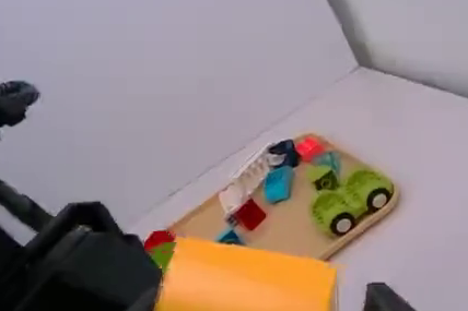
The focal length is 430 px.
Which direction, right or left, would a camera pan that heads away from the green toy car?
Left.

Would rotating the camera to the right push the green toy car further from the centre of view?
No.

